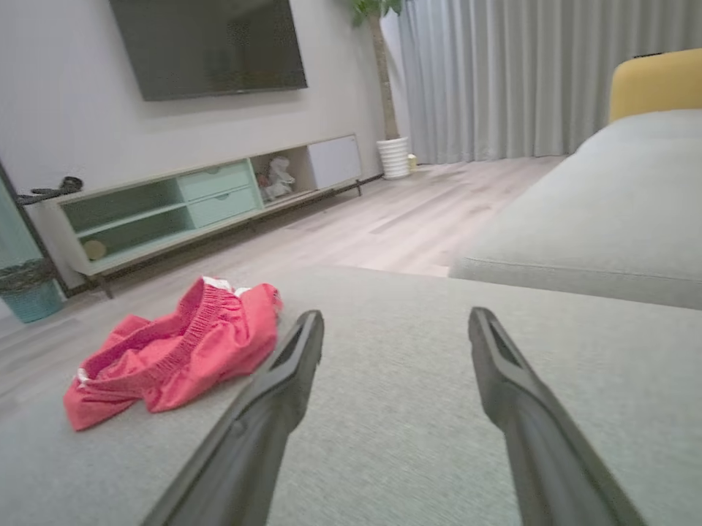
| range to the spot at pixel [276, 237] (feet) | 7.8 |
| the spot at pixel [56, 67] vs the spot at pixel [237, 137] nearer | spot at pixel [56, 67] |
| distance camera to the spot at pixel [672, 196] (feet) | 1.8 |
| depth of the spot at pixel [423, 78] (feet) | 12.5 |
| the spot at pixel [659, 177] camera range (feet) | 2.2 |
